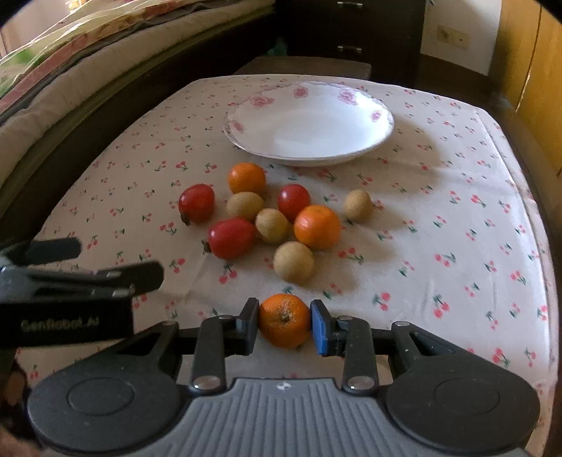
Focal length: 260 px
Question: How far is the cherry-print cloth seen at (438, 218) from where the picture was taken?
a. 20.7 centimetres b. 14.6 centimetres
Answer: a. 20.7 centimetres

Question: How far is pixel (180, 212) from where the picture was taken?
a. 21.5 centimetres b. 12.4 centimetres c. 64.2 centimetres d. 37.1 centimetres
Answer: a. 21.5 centimetres

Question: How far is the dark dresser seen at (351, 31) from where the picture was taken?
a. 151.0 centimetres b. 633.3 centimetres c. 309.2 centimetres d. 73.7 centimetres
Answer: d. 73.7 centimetres

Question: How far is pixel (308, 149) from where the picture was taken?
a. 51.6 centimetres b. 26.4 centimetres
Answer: b. 26.4 centimetres

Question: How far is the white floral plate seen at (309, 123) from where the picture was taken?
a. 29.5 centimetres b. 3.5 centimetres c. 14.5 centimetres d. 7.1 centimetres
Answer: a. 29.5 centimetres

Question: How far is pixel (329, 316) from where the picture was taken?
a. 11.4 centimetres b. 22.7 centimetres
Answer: a. 11.4 centimetres

